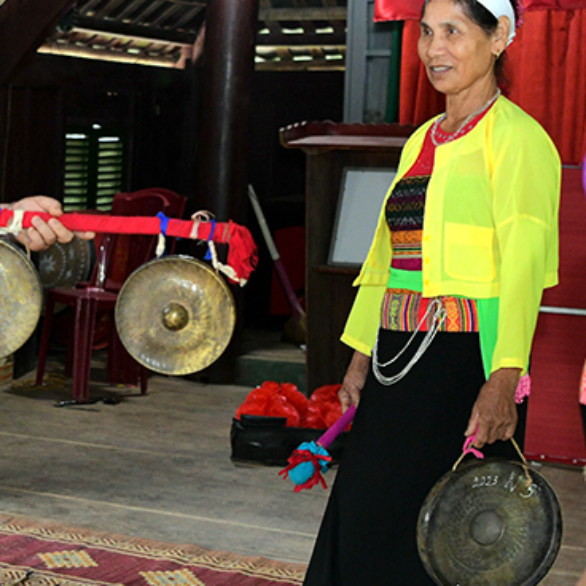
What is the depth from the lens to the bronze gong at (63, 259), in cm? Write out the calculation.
Opposite edges: (38, 275), (95, 253)
True span parallel to the image plane ≈ 33.7 cm
Apparent span = sqrt((95 - 38)^2 + (275 - 253)^2) = 61 px
Focal length ≈ 1400 px
Distance from the camera = focal length * true span / apparent span = 1400 * 33.7 / 61 = 773.4 cm
